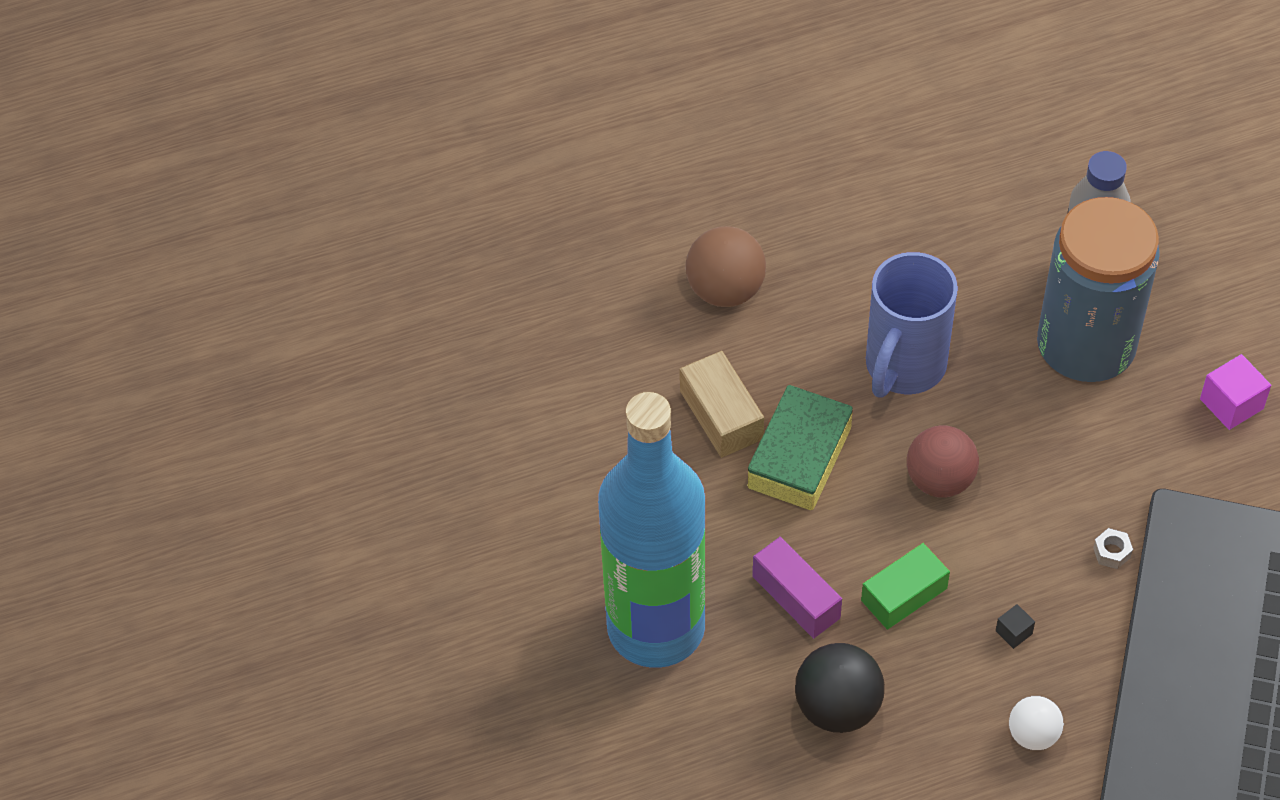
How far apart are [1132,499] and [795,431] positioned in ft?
0.892

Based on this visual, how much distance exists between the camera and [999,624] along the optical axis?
1981 millimetres

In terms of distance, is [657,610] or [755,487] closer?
[657,610]

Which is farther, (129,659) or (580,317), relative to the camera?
(580,317)

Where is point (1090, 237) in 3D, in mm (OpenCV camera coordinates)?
(349, -126, 2011)

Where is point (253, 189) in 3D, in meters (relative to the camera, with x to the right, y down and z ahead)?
(-0.334, -0.182, 2.247)

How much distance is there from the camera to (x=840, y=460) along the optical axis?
2.082 m

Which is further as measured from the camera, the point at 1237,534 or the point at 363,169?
the point at 363,169

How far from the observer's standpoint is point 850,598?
2.013 m

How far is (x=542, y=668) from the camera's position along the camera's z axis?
1.986 meters

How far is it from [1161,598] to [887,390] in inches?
10.71

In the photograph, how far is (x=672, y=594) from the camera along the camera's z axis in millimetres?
1893

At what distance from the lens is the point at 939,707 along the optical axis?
196.0 cm

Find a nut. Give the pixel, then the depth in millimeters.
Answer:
(1114,540), 2029 millimeters

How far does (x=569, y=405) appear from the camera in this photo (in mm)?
2117

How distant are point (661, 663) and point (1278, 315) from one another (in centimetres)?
60.4

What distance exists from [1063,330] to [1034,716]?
0.333 meters

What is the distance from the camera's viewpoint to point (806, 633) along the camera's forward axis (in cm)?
199.7
